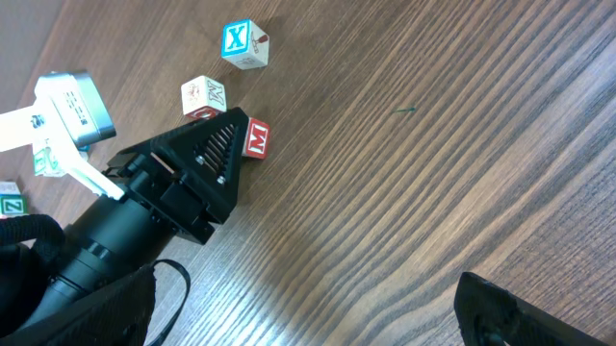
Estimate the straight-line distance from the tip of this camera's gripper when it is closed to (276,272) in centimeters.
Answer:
17.6

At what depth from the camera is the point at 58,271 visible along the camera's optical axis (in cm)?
17.2

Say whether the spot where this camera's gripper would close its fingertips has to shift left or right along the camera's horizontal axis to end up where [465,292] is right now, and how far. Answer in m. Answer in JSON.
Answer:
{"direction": "right", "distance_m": 0.046}

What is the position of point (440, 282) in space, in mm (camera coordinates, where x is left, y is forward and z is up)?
(-89, 205, -73)

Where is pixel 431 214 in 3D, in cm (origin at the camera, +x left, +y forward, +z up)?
(-8.6, 21.1, -2.9)

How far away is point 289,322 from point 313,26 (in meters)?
0.249

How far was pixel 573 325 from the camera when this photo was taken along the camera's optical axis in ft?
0.568

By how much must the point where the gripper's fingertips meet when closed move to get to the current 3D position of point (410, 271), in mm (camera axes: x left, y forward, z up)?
(-73, 119, -34)

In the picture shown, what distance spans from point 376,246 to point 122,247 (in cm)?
16.6

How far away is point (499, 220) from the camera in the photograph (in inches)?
7.60

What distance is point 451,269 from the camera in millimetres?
203

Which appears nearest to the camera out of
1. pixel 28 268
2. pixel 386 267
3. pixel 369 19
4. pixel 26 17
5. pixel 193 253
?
pixel 28 268

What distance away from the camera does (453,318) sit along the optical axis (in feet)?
0.655

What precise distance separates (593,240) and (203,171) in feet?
0.762

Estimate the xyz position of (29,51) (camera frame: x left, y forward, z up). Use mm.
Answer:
(458, 513, 201)

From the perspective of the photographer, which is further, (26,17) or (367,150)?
(26,17)

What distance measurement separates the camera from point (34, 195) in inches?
18.32

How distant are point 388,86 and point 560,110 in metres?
0.106

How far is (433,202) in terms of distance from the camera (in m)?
0.211

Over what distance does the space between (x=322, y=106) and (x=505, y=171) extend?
13.8 centimetres

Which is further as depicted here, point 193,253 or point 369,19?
point 193,253

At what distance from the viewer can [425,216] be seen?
213 millimetres

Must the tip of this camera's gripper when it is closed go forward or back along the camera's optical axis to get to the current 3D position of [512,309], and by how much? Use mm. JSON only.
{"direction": "back", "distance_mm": 25}

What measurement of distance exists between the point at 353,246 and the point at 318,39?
0.566 feet

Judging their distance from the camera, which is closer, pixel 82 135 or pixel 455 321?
pixel 82 135

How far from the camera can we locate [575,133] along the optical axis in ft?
0.590

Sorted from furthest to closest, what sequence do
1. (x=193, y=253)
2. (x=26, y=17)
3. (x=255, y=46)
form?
(x=26, y=17), (x=193, y=253), (x=255, y=46)
